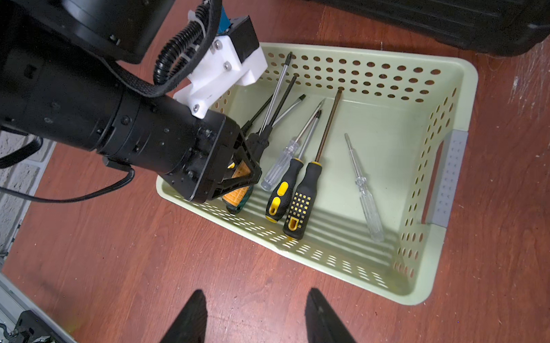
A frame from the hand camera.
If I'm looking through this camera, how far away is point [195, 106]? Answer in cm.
18 centimeters
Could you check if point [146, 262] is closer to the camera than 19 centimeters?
no
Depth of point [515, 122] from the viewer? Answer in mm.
272 millimeters
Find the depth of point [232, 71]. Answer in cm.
19 centimeters
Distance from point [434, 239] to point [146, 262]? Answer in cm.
38 centimeters
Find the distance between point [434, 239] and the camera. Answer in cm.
19 centimeters
